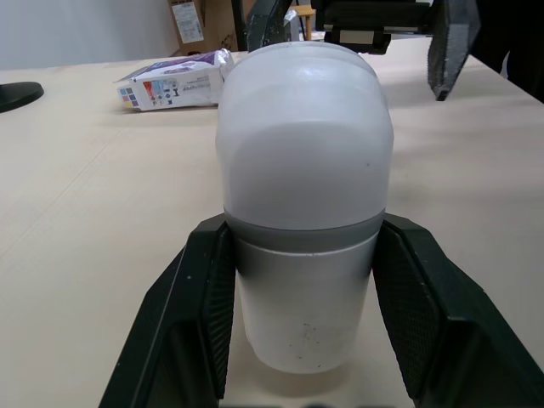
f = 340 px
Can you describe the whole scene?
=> Two black gripper fingers hold a white object with a rounded top above a light-coloured table. Behind it lies a white and purple printed package, and another dark gripper-like device is visible at the top. A brown cardboard box and a grey wall can be seen in the background.
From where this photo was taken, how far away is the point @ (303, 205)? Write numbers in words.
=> Seven centimetres
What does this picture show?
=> A black gripper holds a white, rounded container-like object over a pale tabletop, with a small printed package behind it.
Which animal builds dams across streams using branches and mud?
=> The beaver
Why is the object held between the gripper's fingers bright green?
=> It isn't green; the object between the fingers is white with a grey band.
